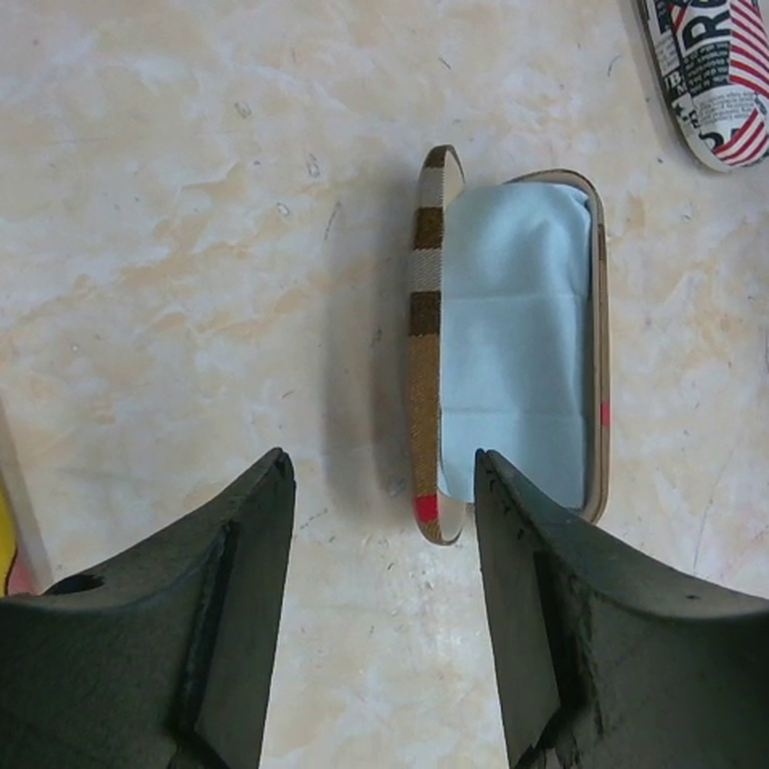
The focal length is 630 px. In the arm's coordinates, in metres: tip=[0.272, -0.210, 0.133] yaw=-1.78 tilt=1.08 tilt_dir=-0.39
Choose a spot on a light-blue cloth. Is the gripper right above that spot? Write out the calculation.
Light-blue cloth: at (517, 240)
Spot straight below the gripper: (296, 482)
Error right in the picture ≈ 0.086 m
Error up in the picture ≈ 0.101 m
Picture right, in the arm's axes = (cos(yaw), sin(yaw)) = (cos(-1.78), sin(-1.78)) = (-0.208, -0.978)
Picture up, in the arm's axes = (-sin(yaw), cos(yaw)) = (0.978, -0.208)
Move = error right × picture right + error up × picture up = 0.086 × (-0.208, -0.978) + 0.101 × (0.978, -0.208) = (0.081, -0.105) m
New position = tip + move = (0.272, -0.210) + (0.081, -0.105) = (0.353, -0.315) m
Distance to move = √(0.081² + (-0.105)²) = 0.133 m
Lined up (within 0.02 m)? 0.133 ≥ 0.02, so no
